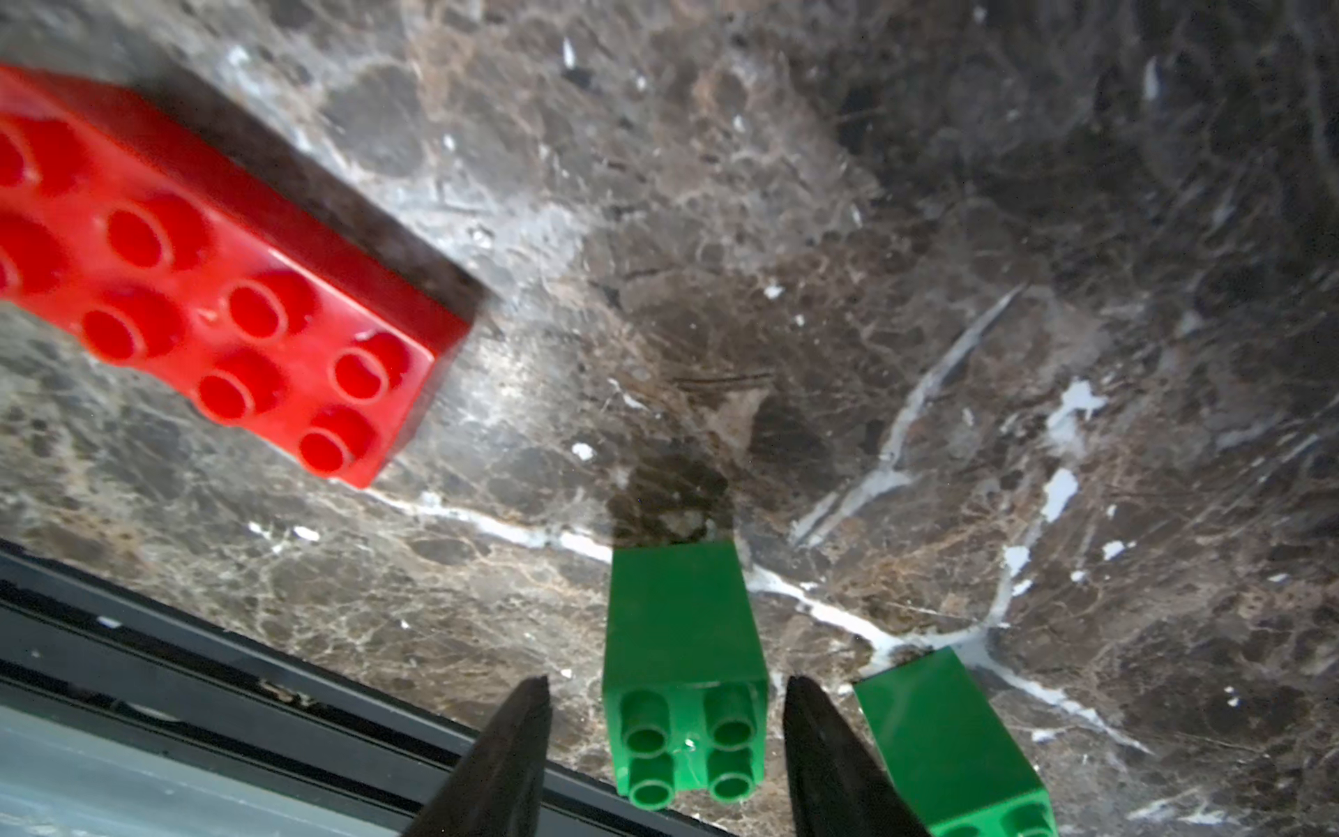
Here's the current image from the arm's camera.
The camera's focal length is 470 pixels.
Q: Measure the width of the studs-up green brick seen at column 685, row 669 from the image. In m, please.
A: 0.030 meters
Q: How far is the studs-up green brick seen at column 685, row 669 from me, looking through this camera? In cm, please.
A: 8.8 centimeters
